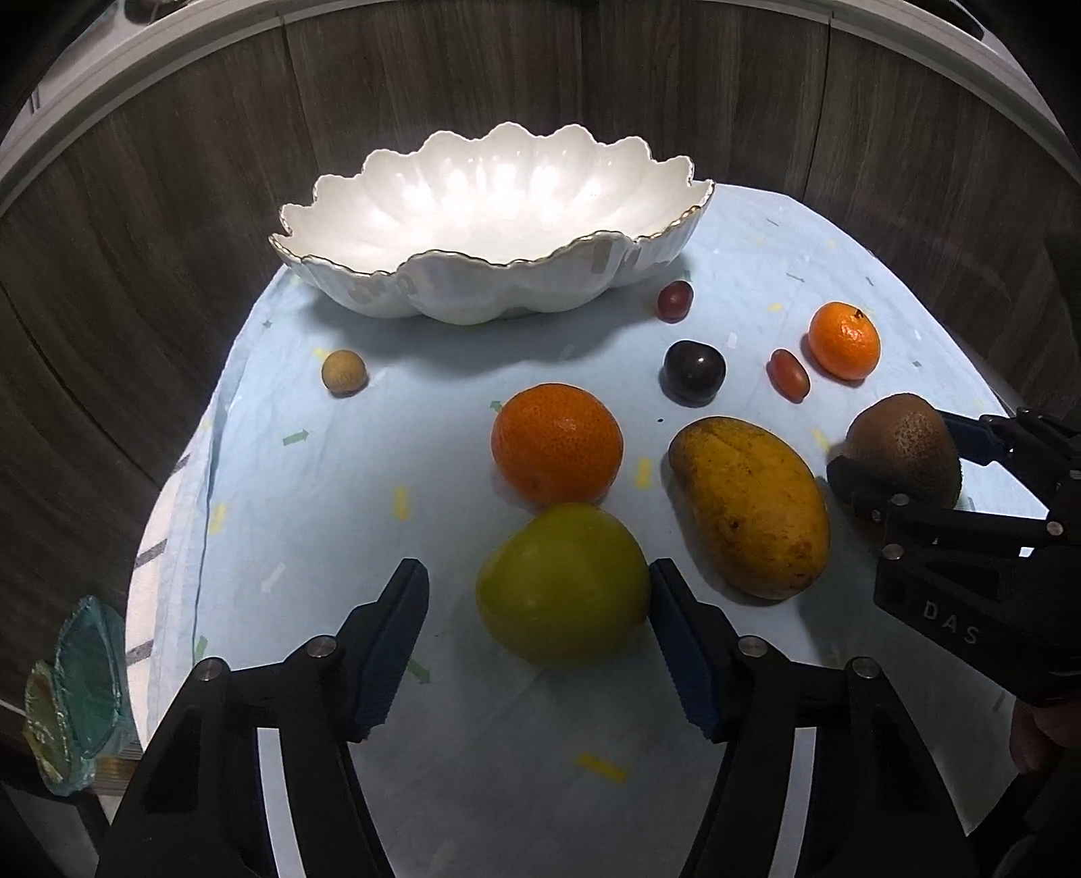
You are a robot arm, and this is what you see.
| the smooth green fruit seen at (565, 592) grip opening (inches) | 1.7 |
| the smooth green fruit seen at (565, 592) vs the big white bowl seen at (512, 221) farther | big white bowl |
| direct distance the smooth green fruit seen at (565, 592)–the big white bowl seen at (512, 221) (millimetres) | 305 |
